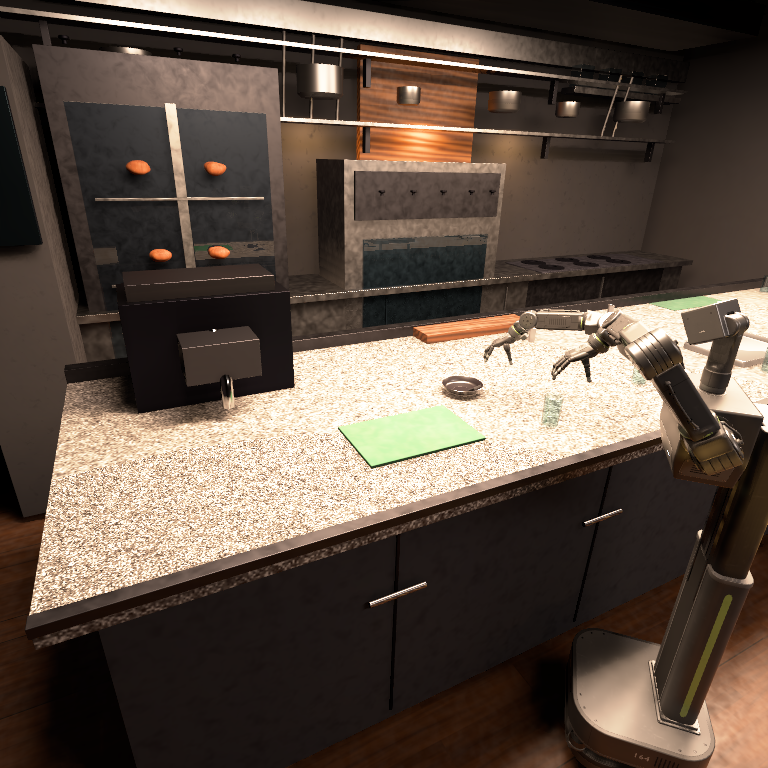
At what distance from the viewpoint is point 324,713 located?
5.553 ft

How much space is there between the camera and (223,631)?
1.370 m

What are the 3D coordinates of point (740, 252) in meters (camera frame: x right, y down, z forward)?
(3.746, -1.382, 5.353)

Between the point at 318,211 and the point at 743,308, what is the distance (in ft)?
10.459

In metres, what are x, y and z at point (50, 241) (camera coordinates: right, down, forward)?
(-1.664, -0.711, 2.541)

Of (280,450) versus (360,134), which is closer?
(280,450)

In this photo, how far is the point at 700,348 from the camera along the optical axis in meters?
2.636

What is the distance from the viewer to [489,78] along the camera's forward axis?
4.481 meters

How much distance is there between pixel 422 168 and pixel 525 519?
2.869 m

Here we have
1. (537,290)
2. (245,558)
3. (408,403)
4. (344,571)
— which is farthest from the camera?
(537,290)

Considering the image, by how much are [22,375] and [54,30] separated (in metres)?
2.177

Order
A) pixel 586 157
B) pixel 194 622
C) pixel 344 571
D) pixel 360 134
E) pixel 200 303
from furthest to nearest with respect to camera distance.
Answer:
pixel 586 157 → pixel 360 134 → pixel 200 303 → pixel 344 571 → pixel 194 622

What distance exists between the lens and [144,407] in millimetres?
1889

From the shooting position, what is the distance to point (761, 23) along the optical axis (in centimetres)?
486.5

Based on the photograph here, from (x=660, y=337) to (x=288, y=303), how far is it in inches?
52.30

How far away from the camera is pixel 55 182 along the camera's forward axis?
11.120 ft

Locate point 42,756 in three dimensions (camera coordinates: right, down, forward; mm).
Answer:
(-1204, 1313, 1796)

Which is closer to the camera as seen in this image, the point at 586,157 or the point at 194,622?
the point at 194,622

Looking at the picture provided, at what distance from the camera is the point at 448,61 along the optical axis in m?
3.830

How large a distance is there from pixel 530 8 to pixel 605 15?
0.651 m

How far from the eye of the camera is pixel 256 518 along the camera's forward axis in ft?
4.457

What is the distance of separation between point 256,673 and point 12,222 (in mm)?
2218

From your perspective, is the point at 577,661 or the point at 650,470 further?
the point at 650,470
